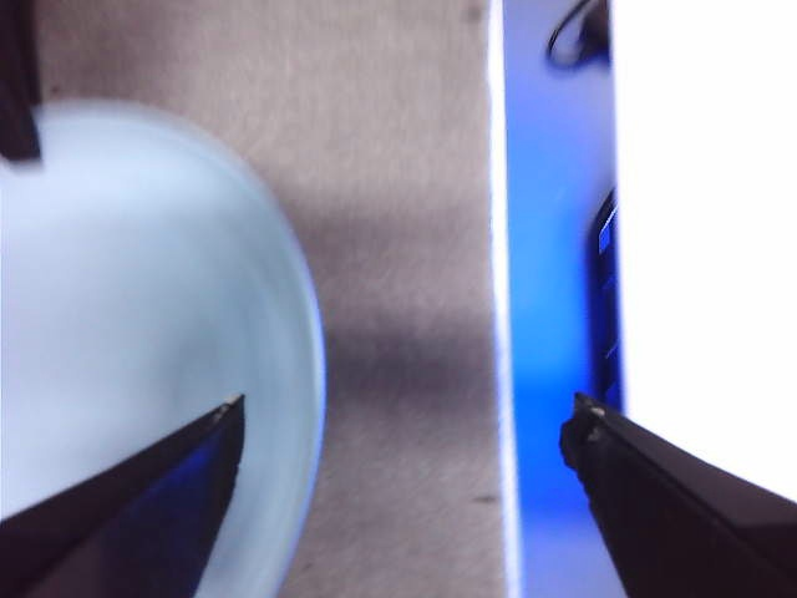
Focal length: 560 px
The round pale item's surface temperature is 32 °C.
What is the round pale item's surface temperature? 32 °C
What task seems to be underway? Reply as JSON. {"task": "unclear; possibly moving the open gripper over a tabletop"}
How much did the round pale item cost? Can't tell from the photo
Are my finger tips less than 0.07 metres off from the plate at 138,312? No
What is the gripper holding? Nothing that can be seen
